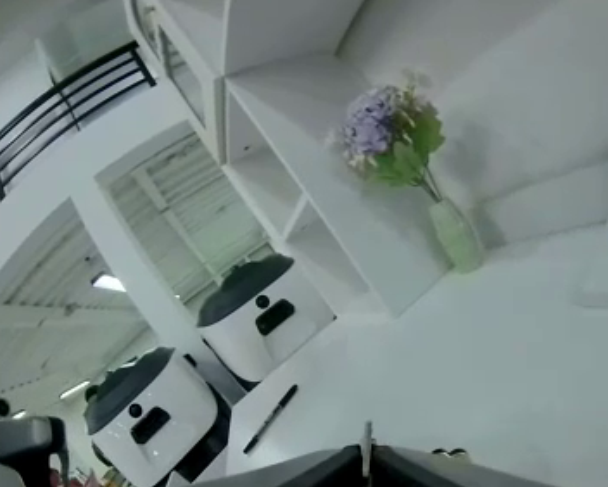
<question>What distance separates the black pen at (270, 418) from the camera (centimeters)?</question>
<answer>35.8 cm</answer>
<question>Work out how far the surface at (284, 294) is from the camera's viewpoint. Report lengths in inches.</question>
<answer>42.0 in</answer>
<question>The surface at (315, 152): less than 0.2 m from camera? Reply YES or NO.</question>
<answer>NO</answer>
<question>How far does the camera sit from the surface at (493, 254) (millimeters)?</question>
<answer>383 mm</answer>
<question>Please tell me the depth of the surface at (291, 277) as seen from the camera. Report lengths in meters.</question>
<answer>1.111 m</answer>
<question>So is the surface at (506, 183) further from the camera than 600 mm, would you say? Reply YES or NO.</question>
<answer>NO</answer>
